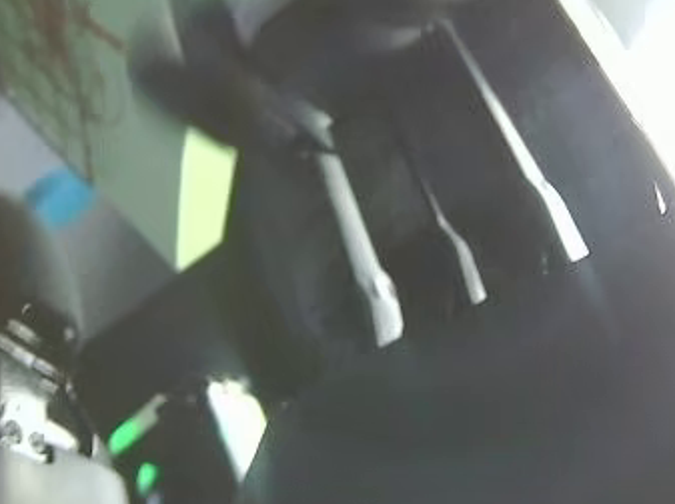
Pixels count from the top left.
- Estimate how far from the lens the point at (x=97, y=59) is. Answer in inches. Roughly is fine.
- about 12 in
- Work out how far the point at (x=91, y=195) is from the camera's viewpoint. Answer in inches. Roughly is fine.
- about 22 in
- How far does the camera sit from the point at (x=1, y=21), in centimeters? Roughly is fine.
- about 35 cm
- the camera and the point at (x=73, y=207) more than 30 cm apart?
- yes
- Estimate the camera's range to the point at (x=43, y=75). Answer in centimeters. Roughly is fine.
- about 34 cm
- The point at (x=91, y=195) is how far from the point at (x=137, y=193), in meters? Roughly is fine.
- about 0.23 m
